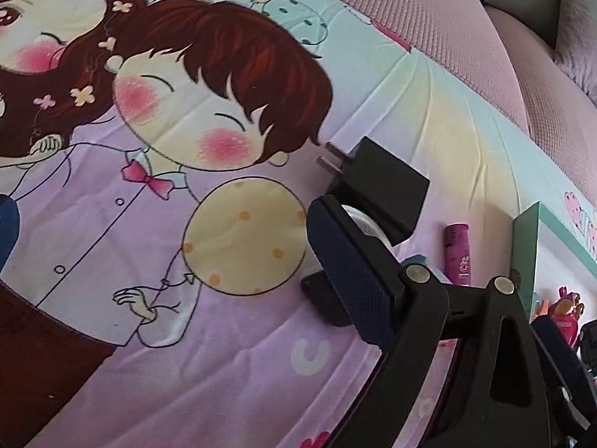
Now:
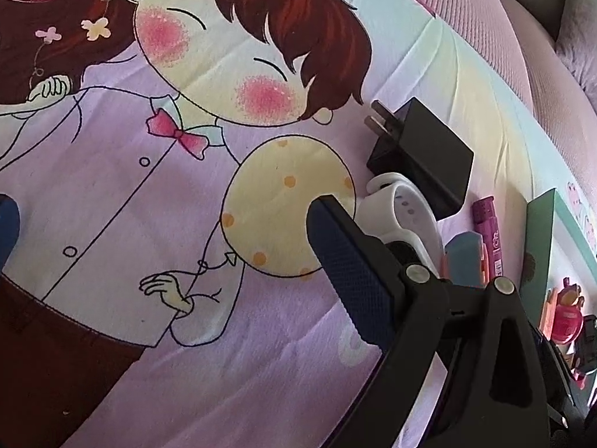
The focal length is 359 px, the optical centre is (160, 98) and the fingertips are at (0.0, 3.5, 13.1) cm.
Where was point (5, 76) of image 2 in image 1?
[11, 135]
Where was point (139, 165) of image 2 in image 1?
[115, 205]
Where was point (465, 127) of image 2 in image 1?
[433, 155]
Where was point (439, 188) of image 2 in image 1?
[390, 218]
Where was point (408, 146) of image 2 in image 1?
[355, 182]
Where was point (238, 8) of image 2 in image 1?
[203, 70]
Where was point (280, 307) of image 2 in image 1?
[233, 320]
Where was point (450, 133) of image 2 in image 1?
[404, 166]
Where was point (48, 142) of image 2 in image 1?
[43, 186]
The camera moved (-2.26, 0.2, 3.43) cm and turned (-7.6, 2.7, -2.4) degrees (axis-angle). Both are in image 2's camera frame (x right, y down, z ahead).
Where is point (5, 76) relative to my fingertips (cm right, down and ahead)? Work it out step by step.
Match in image 1: (11, 135)
Lens distortion: too large to triangulate
Depth ~ 13.6 cm
Right of the camera ~ -6.3 cm
Down from the camera ~ -0.9 cm
Offset = (right, down, depth) - fingertips = (-6.3, -0.9, 13.6) - (0.0, 3.5, 13.1) = (-6.3, -4.4, 0.5) cm
Is that point where the fingertips would close? no
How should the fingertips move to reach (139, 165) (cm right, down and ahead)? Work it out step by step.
Match in image 1: (115, 205)
Lens distortion: small
Without the rotation = (115, 205) rotated by (7.6, -2.7, 2.4) degrees = (96, 153)
Shift in x = 96 - 139 = -43 px
Pixels from centre = 96 - 160 = -64 px
Depth = (focal length * move right - pixels from centre * move ahead) / shift = (359 * (-2.26) - (-64) * 3.43) / (-43) = (-811.34 - (-219.52)) / (-43) = -591.82 / (-43) = 13.8 cm
Right of the camera = (x - centre x) * depth / focal length = (139 - 160) * 13.8 / 359 = -0.8 cm
Down from the camera = (y - centre y) * depth / focal length = (165 - 98) * 13.8 / 359 = 2.6 cm
Offset = (right, down, depth) - fingertips = (-0.8, 2.6, 13.8) - (0.0, 3.5, 13.1) = (-0.8, -0.9, 0.7) cm
Is that point where the fingertips would close? maybe
